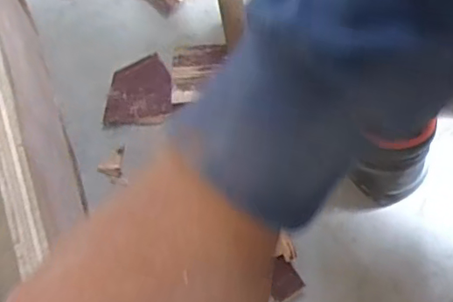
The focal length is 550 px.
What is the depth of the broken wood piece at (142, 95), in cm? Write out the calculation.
Opposite edges: (150, 54), (150, 125)
Real size ≈ 8.7 cm
Size in pixels = 125 − 54 = 71 px
Distance = focal length × real size / size in pixels = 550 × 8.7 / 71 = 67.4 cm
